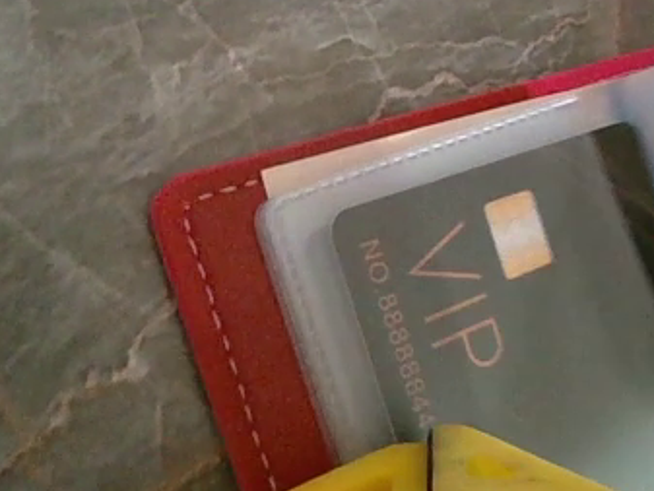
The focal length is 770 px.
Depth-wise, which is further back, the surface at (47, 443) or the surface at (437, 109)?
[1] the surface at (47, 443)
[2] the surface at (437, 109)
Answer: [2] the surface at (437, 109)
Along the viewing direction, how far away is the surface at (206, 284)?
[1] 4 inches
[2] 7 inches
[3] 30 inches
[4] 15 inches
Answer: [1] 4 inches
distance the surface at (653, 301) and the surface at (301, 336)
[1] 8 inches
[2] 2 inches
[3] 4 inches
[4] 16 inches
Answer: [2] 2 inches
How far away does the surface at (653, 301) sit from the point where this was shot?
[1] 4 inches
[2] 9 inches
Answer: [1] 4 inches
What distance separates the surface at (571, 412) from the camera?
[1] 4 inches
[2] 3 inches
Answer: [1] 4 inches
Report the depth value at the surface at (301, 336).
[1] 6 inches
[2] 4 inches
[3] 2 inches
Answer: [2] 4 inches
